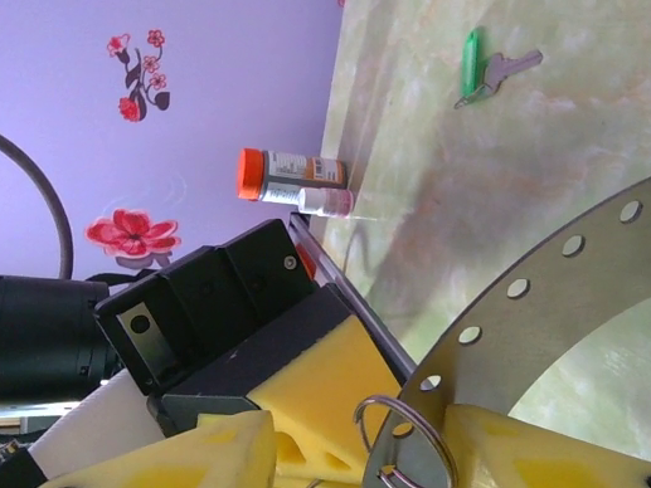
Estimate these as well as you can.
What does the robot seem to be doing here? It seems to be handling a metal ring near its yellow fingers, perhaps working with the key on the table, though the exact task isn't clear.
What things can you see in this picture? There is a key with a green tag, a bottle with an orange cap, a small white-capped bottle, a metal ring, a curved metal plate with holes, and some black and yellow gripper parts.
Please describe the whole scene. The view is turned sideways, showing a pale marbled surface beside a light purple wall with red and pink flower decorations. A key and two bottles rest on the surface, while yellow gripper fingers, black hardware and a curved metal plate with holes fill the near part of the view.
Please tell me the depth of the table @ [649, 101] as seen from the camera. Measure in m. 0.189 m.
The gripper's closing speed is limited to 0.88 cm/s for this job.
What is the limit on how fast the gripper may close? The gripper may close at no more than 0.88 cm/s.
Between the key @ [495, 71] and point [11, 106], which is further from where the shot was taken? Point [11, 106].
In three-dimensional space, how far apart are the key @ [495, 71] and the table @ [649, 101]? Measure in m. 0.111 m.
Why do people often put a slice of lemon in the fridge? A slice of lemon can help freshen the air and mask unwanted smells inside the fridge.
